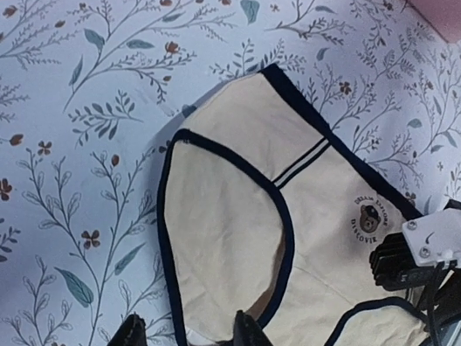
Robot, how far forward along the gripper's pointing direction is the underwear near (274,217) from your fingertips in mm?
Approx. 114 mm.
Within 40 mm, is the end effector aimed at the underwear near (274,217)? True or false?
False.
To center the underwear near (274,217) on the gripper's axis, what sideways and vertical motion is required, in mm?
Right: 61 mm; down: 30 mm.
